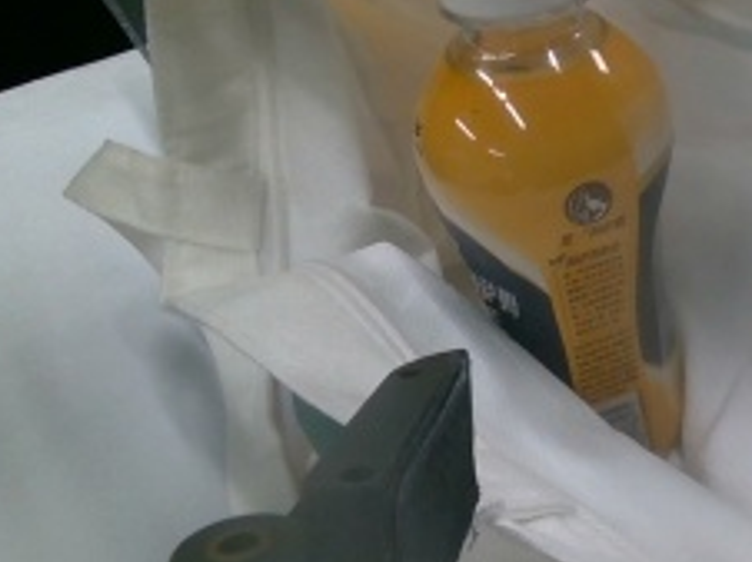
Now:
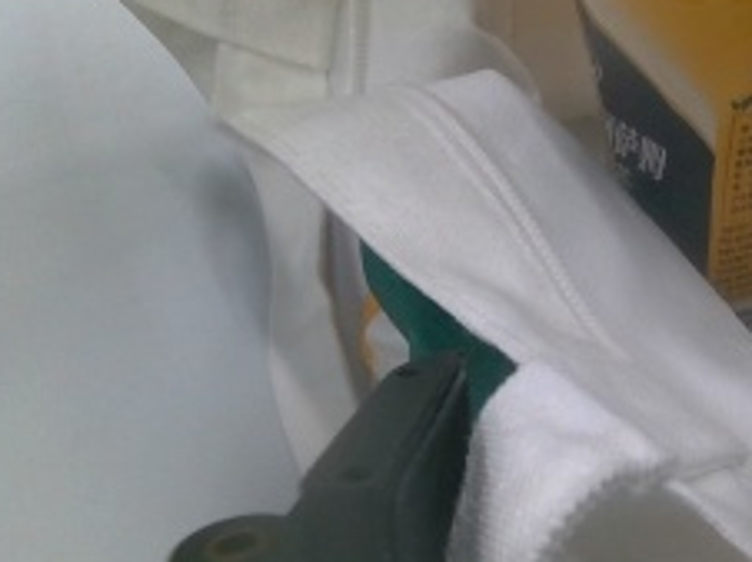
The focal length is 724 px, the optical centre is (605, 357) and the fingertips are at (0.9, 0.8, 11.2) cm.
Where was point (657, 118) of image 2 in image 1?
[501, 274]
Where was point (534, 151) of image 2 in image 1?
[416, 302]
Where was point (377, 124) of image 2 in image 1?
[291, 294]
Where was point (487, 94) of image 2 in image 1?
[380, 262]
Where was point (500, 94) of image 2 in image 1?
[391, 261]
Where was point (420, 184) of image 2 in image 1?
[324, 335]
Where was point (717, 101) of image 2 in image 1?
[537, 261]
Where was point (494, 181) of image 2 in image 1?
[383, 327]
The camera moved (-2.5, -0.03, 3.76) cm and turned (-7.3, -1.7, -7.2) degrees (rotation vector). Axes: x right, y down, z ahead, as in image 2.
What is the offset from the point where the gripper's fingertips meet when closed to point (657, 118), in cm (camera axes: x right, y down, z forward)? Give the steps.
Same point in image 1: (501, 274)
Lens distortion: small
With the camera's turn undone = (501, 274) rotated by (7.3, 1.7, 7.2) degrees = (538, 168)
Disparity in x = 538 - 657 = -119 px
Pixels from centre = 538 - 605 = -67 px
Depth = (focal length · move right - pixels from centre · move ahead) / disparity = (724 · (-2.5) - (-67) · 3.76) / (-119) = (-1810 - (-251.92)) / (-119) = -1558.08 / (-119) = 13.1 cm
Right of the camera = (x - centre x) · depth / focal length = (657 - 605) · 13.1 / 724 = 0.9 cm
Down from the camera = (y - centre y) · depth / focal length = (118 - 357) · 13.1 / 724 = -4.3 cm
Offset = (right, down, depth) - fingertips = (0.9, -4.3, 13.1) - (0.9, 0.8, 11.2) = (0.0, -5.1, 1.9) cm
If I closed now, would that point be between the fingertips? no
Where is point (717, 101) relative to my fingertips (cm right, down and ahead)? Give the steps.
Same point in image 1: (537, 261)
Lens distortion: small
With the camera's turn undone = (537, 261) rotated by (7.3, 1.7, 7.2) degrees = (576, 159)
Disparity in x = 576 - 717 = -141 px
Pixels from centre = 576 - 605 = -29 px
Depth = (focal length · move right - pixels from centre · move ahead) / disparity = (724 · (-2.5) - (-29) · 3.76) / (-141) = (-1810 - (-109.04)) / (-141) = -1700.96 / (-141) = 12.1 cm
Right of the camera = (x - centre x) · depth / focal length = (717 - 605) · 12.1 / 724 = 1.9 cm
Down from the camera = (y - centre y) · depth / focal length = (101 - 357) · 12.1 / 724 = -4.3 cm
Offset = (right, down, depth) - fingertips = (1.9, -4.3, 12.1) - (0.9, 0.8, 11.2) = (1.0, -5.1, 0.9) cm
If I closed now, would that point be between the fingertips? no
